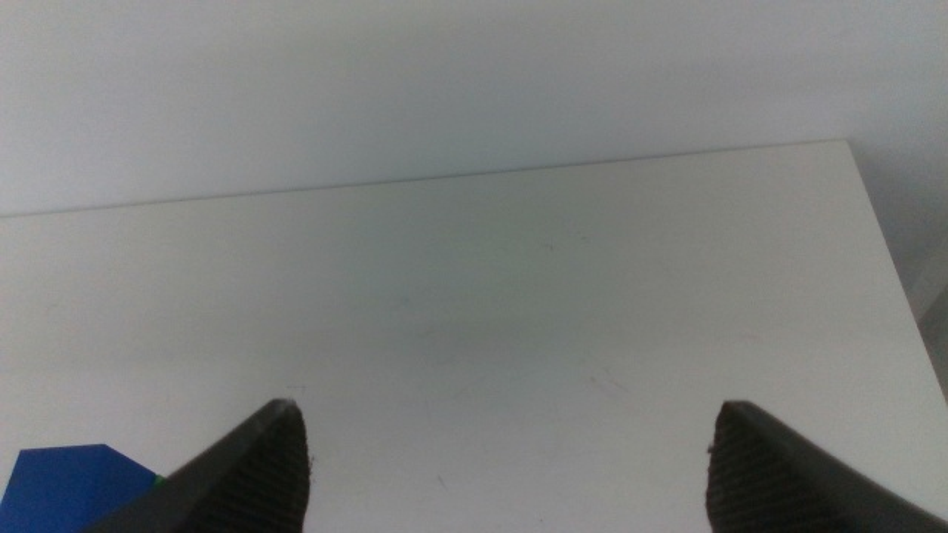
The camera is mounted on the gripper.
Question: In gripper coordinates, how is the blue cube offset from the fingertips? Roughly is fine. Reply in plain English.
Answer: 21 centimetres left, 15 centimetres down and 18 centimetres forward to get there.

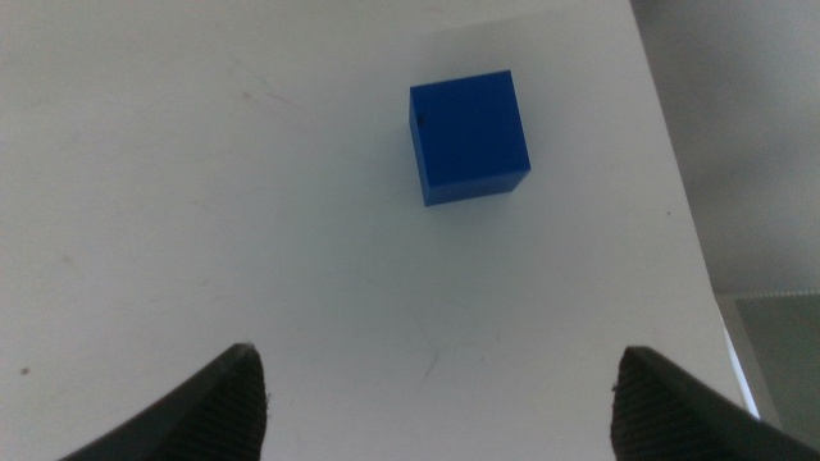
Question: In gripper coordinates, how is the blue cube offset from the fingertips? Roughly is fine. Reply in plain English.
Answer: 2 centimetres right, 3 centimetres up and 17 centimetres forward to get there.

